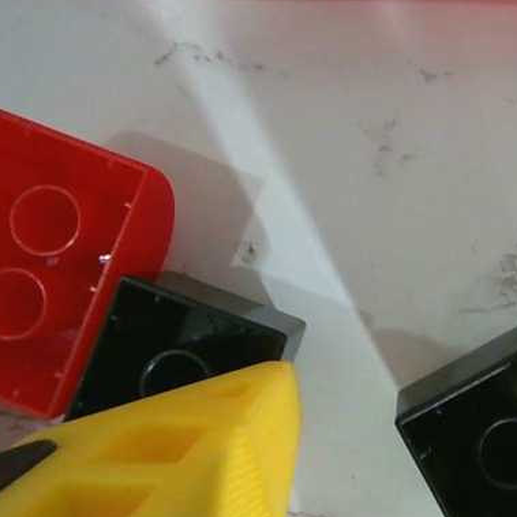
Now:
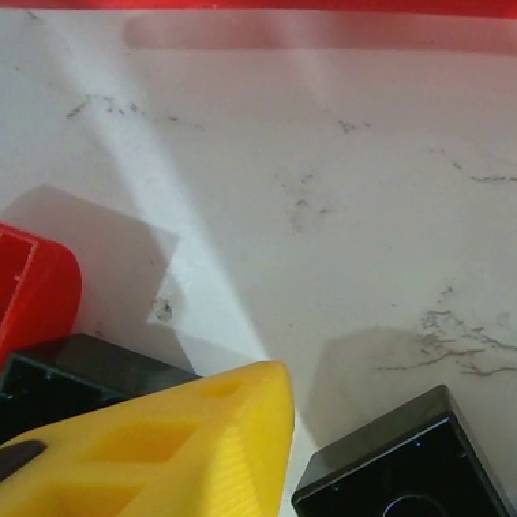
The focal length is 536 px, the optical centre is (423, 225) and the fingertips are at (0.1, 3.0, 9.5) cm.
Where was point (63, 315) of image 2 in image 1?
[160, 248]
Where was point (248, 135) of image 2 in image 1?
[332, 83]
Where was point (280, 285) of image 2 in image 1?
[362, 229]
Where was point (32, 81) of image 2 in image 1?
[121, 28]
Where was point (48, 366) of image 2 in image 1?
[158, 289]
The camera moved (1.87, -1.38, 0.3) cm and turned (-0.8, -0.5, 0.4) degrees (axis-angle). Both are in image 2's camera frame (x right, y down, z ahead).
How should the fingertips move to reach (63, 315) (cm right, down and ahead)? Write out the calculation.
Match in image 1: (160, 248)
Lens distortion: small
With the camera's turn undone = (160, 248) rotated by (0.8, 0.5, -0.4) degrees = (166, 242)
Shift in x = 166 − 63 = 103 px
Pixels from centre = 166 − 423 = -257 px
Depth = (focal length × move right − pixels from centre × move ahead) ÷ shift = (536 × 1.87 − (-257) × 0.3) ÷ 103 = (1002.32 − (-77.1)) ÷ 103 = 1079.42 ÷ 103 = 10.5 cm
Right of the camera ≈ -7.2 cm
Down from the camera ≈ 1.8 cm
Offset = (right, down, depth) − fingertips = (-7.2, 1.8, 10.5) − (0.1, 3.0, 9.5) = (-7.3, -1.2, 1.0) cm
Between the fingers? no
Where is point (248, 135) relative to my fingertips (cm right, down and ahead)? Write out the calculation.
Match in image 1: (332, 83)
Lens distortion: small
With the camera's turn undone = (332, 83) rotated by (0.8, 0.5, -0.4) degrees = (335, 76)
Shift in x = 335 − 248 = 87 px
Pixels from centre = 335 − 423 = -88 px
Depth = (focal length × move right − pixels from centre × move ahead) ÷ shift = (536 × 1.87 − (-88) × 0.3) ÷ 87 = (1002.32 − (-26.4)) ÷ 87 = 1028.72 ÷ 87 = 11.8 cm
Right of the camera = (x − centre x) × depth ÷ focal length = (248 − 423) × 11.8 ÷ 536 = -3.9 cm
Down from the camera = (y − centre y) × depth ÷ focal length = (135 − 225) × 11.8 ÷ 536 = -2.0 cm
Offset = (right, down, depth) − fingertips = (-3.9, -2.0, 11.8) − (0.1, 3.0, 9.5) = (-4.0, -5.0, 2.3) cm
Between the fingers? no
